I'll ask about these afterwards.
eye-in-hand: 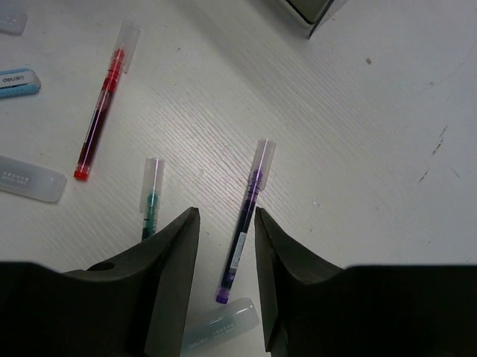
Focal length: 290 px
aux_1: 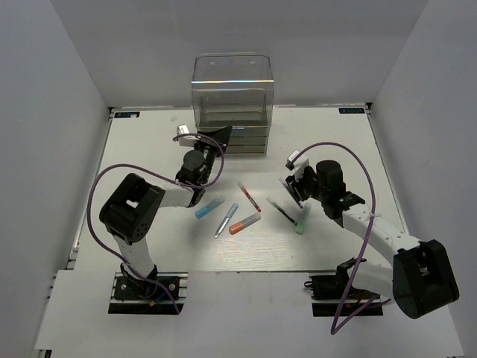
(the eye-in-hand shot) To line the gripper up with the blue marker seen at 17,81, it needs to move 166 mm to the left.
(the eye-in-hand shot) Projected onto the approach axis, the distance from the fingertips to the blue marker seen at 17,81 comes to 118 mm.
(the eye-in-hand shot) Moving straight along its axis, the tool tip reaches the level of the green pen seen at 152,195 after 58 mm.
